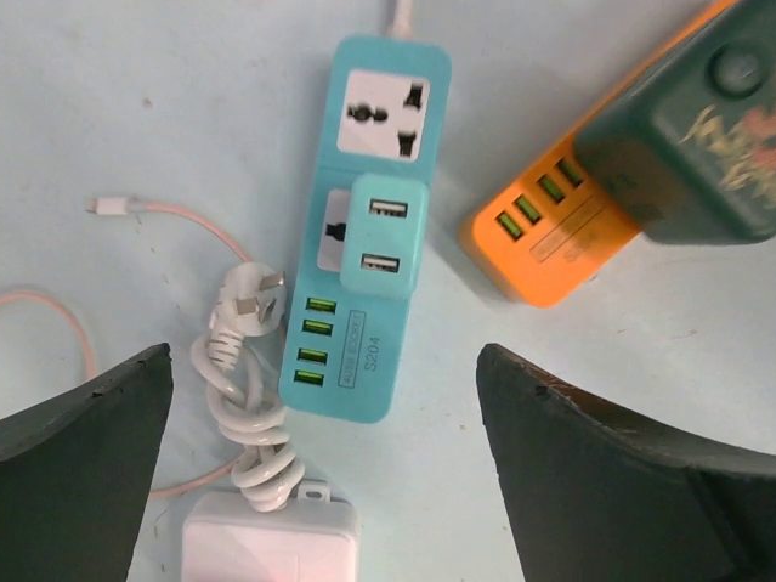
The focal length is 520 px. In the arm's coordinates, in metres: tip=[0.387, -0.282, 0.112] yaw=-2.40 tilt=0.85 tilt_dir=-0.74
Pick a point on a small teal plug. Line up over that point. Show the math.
Small teal plug: pixel (388, 212)
Where the gripper would land: (342, 332)
Error right in the image ~ 0.019 m
Error up in the image ~ 0.044 m
Image right, in the arm's axes = (cos(yaw), sin(yaw)) = (cos(-2.40), sin(-2.40)) = (-0.737, -0.675)
Image up, in the arm's axes = (-sin(yaw), cos(yaw)) = (0.675, -0.737)
Move = error right * image right + error up * image up = 0.019 * (-0.737, -0.675) + 0.044 * (0.675, -0.737) = (0.016, -0.045) m
New position = tip + move = (0.387, -0.282) + (0.016, -0.045) = (0.403, -0.327) m
Length of the move = sqrt(0.016**2 + (-0.045)**2) = 0.048 m
Lined up before moving (within 0.02 m)? 0.048 >= 0.02, so no
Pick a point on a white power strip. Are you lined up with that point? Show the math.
White power strip: pixel (292, 544)
Where the gripper would land: (342, 332)
Error right in the image ~ -0.022 m
Error up in the image ~ -0.092 m
Image right, in the arm's axes = (cos(yaw), sin(yaw)) = (cos(-2.40), sin(-2.40)) = (-0.737, -0.675)
Image up, in the arm's axes = (-sin(yaw), cos(yaw)) = (0.675, -0.737)
Move = error right * image right + error up * image up = -0.022 * (-0.737, -0.675) + (-0.092) * (0.675, -0.737) = (-0.046, 0.083) m
New position = tip + move = (0.387, -0.282) + (-0.046, 0.083) = (0.341, -0.199) m
Length of the move = sqrt((-0.046)**2 + 0.083**2) = 0.095 m
Lined up (within 0.02 m)? 0.095 >= 0.02, so no
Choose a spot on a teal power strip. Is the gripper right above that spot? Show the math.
Teal power strip: pixel (391, 72)
Where the gripper would land: (342, 332)
Error right in the image ~ 0.022 m
Error up in the image ~ 0.106 m
Image right, in the arm's axes = (cos(yaw), sin(yaw)) = (cos(-2.40), sin(-2.40)) = (-0.737, -0.675)
Image up, in the arm's axes = (-sin(yaw), cos(yaw)) = (0.675, -0.737)
Move = error right * image right + error up * image up = 0.022 * (-0.737, -0.675) + 0.106 * (0.675, -0.737) = (0.055, -0.093) m
New position = tip + move = (0.387, -0.282) + (0.055, -0.093) = (0.442, -0.375) m
Length of the move = sqrt(0.055**2 + (-0.093)**2) = 0.108 m
Lined up (within 0.02 m)? 0.108 >= 0.02, so no
